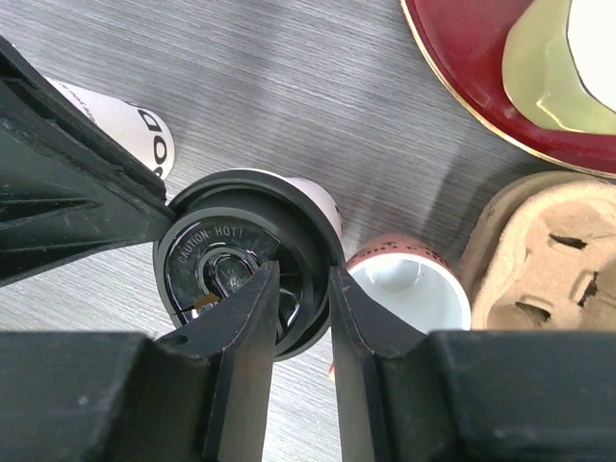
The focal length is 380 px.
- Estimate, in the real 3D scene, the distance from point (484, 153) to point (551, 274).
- approximately 8.3 centimetres
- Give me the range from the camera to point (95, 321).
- approximately 32.7 centimetres
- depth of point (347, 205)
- approximately 26.1 centimetres
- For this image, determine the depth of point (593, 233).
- approximately 19.0 centimetres
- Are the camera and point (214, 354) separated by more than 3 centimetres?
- yep
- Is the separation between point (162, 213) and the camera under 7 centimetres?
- nope
